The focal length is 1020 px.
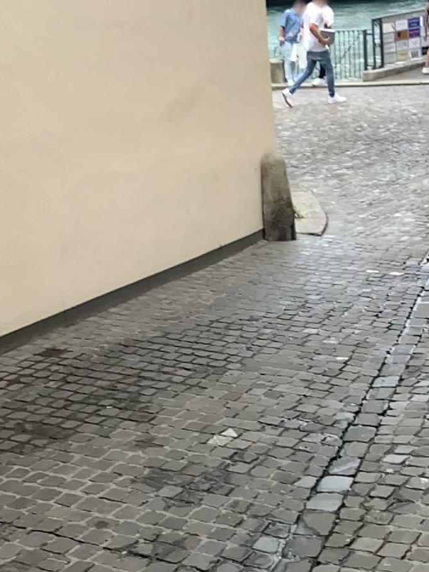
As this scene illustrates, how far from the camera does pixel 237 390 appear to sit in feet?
16.2

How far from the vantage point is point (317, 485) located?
3.85 m

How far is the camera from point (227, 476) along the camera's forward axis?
401cm

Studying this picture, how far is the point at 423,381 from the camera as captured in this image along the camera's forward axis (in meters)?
4.85

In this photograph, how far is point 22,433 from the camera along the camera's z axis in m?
4.57

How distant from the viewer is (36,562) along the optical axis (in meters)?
3.40

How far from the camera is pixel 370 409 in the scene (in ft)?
15.0
